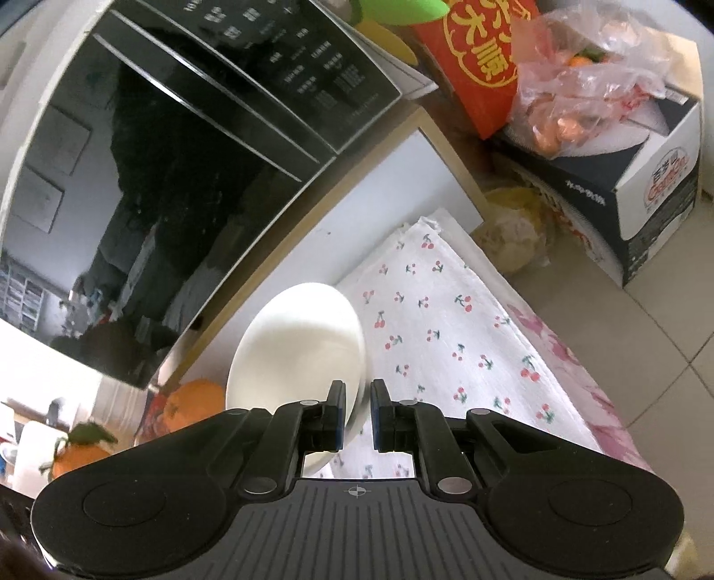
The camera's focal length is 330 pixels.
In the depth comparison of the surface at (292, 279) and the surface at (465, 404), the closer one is the surface at (465, 404).
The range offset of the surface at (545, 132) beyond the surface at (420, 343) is 4.6 cm.
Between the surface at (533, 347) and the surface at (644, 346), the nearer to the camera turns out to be the surface at (533, 347).
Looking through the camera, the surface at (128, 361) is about 32.8 cm away.
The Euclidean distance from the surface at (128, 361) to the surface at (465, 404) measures 36.9 cm.
